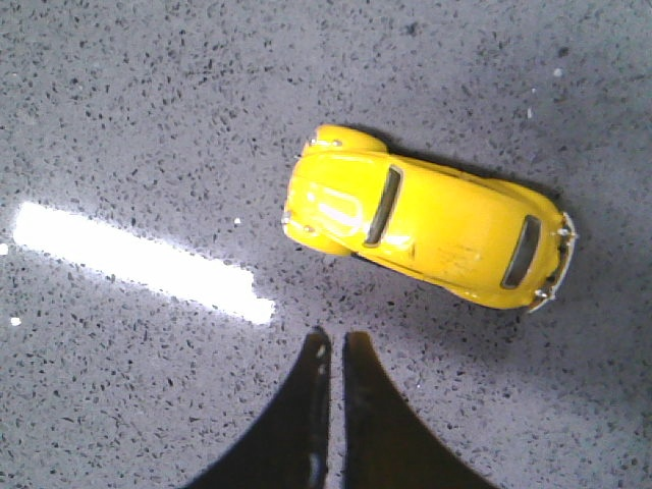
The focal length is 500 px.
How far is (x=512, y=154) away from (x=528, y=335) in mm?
74

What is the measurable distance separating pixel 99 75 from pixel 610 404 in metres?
0.25

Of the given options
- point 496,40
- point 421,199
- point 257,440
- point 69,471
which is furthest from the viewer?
point 69,471

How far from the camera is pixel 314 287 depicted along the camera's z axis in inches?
8.29

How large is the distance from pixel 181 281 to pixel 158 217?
0.096ft

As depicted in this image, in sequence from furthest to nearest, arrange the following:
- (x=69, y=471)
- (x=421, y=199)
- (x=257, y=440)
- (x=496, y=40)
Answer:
(x=69, y=471), (x=496, y=40), (x=421, y=199), (x=257, y=440)

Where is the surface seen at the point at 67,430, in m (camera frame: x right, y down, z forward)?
(-0.115, 0.086, 0.221)

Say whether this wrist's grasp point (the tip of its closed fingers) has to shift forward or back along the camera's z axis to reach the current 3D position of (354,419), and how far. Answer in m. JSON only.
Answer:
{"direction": "back", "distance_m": 0.037}

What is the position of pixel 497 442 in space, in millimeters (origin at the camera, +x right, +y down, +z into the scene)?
(70, 87, 209)

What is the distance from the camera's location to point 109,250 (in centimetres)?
21.5

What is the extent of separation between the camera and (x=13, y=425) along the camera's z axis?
22.2cm

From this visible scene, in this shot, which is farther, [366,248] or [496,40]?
[496,40]

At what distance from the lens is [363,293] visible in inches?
8.25

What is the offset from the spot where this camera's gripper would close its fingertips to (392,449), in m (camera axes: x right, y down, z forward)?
(0.008, -0.002, -0.047)

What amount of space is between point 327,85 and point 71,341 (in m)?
0.16

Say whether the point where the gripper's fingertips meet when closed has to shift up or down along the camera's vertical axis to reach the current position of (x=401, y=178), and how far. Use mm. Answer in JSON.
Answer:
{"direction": "up", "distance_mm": 51}

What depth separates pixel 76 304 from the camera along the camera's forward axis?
0.714ft

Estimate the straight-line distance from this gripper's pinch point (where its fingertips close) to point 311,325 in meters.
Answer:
0.10

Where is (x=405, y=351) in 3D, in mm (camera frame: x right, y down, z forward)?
(32, 50, 210)

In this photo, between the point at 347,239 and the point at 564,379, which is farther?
the point at 564,379

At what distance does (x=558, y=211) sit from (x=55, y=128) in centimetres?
20.7

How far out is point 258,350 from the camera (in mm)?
214

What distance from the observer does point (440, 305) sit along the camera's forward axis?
208 mm

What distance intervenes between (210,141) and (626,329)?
18.7 cm

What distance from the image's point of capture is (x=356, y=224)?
17.8cm

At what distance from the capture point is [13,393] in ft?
0.73

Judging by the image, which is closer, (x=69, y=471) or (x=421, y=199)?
(x=421, y=199)
